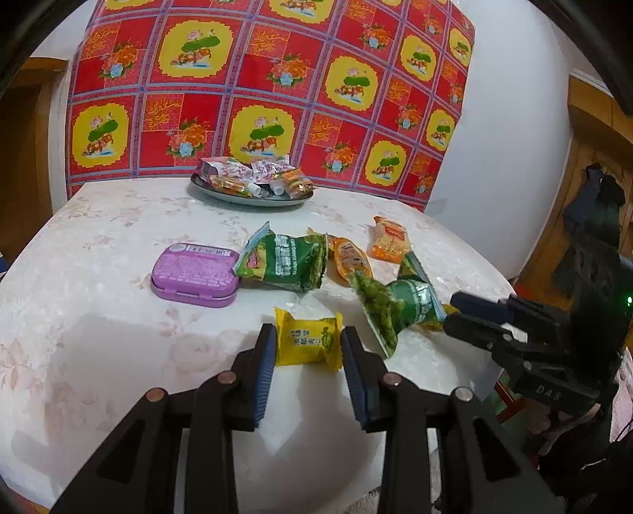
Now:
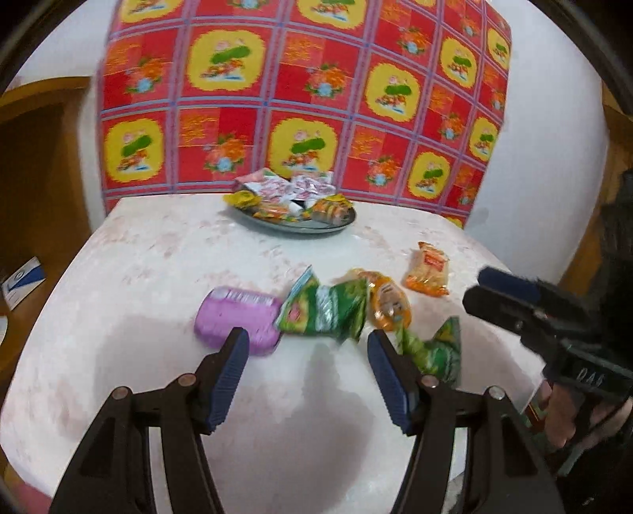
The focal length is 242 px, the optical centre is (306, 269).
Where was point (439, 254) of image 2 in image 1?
[398, 226]
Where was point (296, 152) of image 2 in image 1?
[255, 138]
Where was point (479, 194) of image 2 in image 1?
[436, 183]
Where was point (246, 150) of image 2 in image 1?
[207, 136]
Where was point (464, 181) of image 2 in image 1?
[420, 169]
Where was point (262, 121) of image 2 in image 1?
[224, 108]
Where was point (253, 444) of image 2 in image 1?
hidden
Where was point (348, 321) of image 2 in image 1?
[307, 269]
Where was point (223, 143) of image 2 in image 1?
[186, 128]
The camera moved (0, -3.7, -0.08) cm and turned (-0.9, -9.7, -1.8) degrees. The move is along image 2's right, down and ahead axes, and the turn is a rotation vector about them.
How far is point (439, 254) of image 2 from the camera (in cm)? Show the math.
In image 1: (398, 226)
Lens distortion: too large to triangulate
Depth ≈ 26.8 cm
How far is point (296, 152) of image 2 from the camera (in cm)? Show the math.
In image 1: (255, 138)
Lens distortion: too large to triangulate
Depth ≈ 37.4 cm
